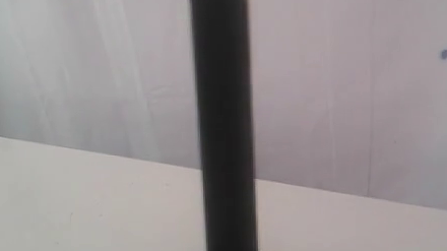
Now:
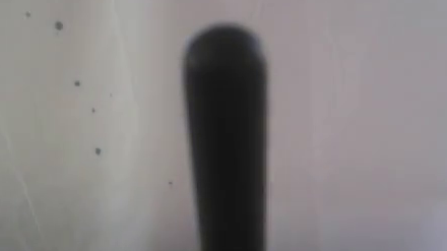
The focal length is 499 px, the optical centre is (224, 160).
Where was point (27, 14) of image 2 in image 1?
out of view
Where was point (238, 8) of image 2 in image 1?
out of view
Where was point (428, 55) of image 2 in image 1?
out of view
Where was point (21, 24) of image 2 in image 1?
out of view
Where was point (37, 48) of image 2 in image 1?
out of view
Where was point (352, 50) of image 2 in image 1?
out of view
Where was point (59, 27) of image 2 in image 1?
out of view
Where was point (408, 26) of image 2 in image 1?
out of view
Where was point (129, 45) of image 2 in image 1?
out of view
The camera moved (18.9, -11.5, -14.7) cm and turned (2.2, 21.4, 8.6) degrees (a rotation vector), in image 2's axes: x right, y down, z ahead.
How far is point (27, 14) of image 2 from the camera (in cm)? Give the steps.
Match in image 1: out of view, so can't triangulate
Estimated depth ≈ 67.4 cm
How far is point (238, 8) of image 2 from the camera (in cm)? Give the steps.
Match in image 1: out of view, so can't triangulate
Estimated depth ≈ 64.4 cm
